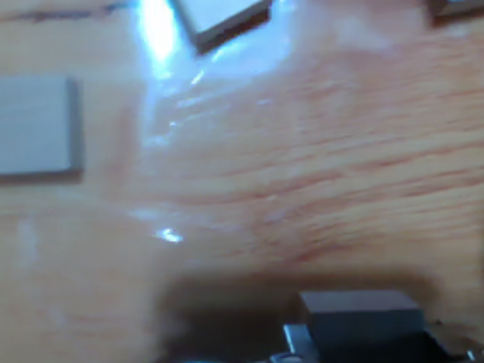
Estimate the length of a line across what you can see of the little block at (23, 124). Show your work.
Real size ≈ 3.0 cm
Edge pixels: (21, 75), (26, 174)
Size in the image = √((26 - 21)² + (174 - 75)²) = 99 px
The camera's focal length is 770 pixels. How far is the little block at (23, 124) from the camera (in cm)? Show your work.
Depth = focal length × real size / size in the image = 770 × 3.0 / 99 = 23.3 cm
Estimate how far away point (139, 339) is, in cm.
26.6
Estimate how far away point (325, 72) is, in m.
0.265
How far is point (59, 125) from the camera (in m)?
0.231
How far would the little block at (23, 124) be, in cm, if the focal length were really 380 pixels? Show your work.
Depth = focal length × real size / size in the image = 380 × 3.0 / 99 = 11.5 cm
